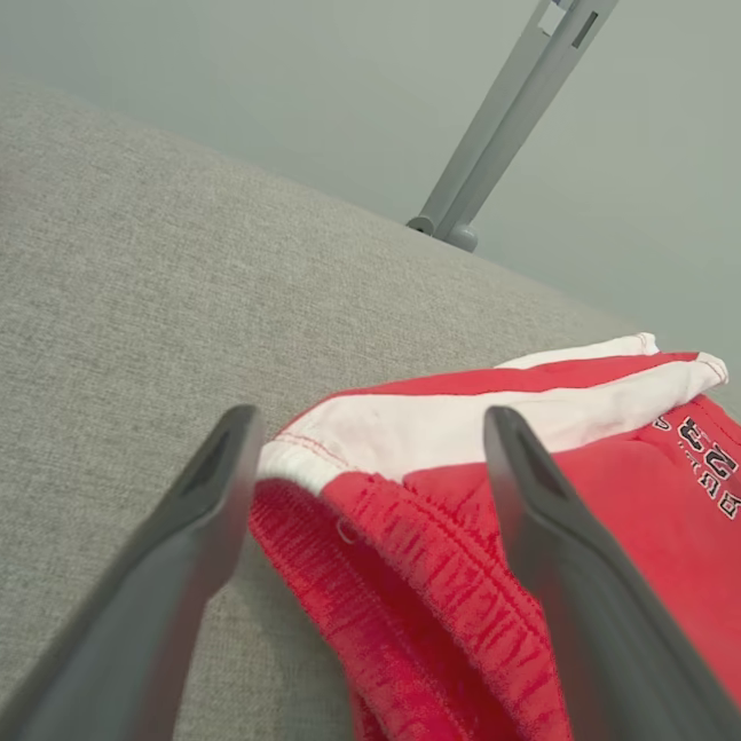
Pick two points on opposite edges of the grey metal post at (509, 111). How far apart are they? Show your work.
True size ~ 5.6 cm
Edges: (485, 97), (534, 125)
Size in the image = sqrt((534 - 485)**2 + (125 - 97)**2) = 56 px
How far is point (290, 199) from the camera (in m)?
0.282
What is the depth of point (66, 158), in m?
0.227
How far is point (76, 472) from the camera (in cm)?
14.7
